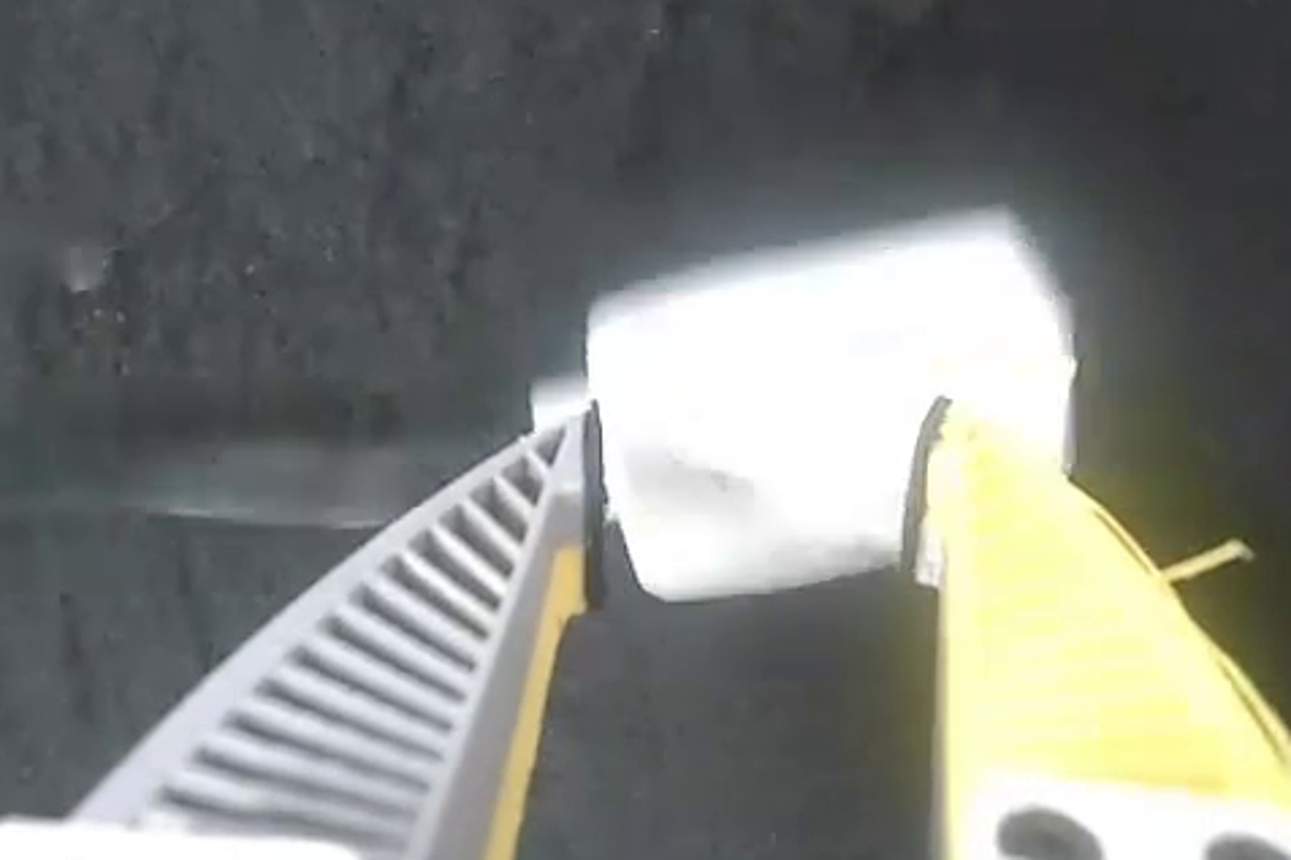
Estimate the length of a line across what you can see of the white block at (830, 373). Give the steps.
Actual span ≈ 3.9 cm
Opposite edges: (803, 246), (873, 567)
Apparent span = sqrt((873 - 803)^2 + (567 - 246)^2) = 329 px
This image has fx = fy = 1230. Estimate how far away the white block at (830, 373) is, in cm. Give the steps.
Depth = focal length * actual span / apparent span = 1230 * 3.9 / 329 = 14.6 cm
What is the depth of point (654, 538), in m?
0.14
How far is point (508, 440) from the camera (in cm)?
15.0
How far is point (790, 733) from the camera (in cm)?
14.9
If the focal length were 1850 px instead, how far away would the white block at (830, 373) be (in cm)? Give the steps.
Depth = focal length * actual span / apparent span = 1850 * 3.9 / 329 = 21.9 cm
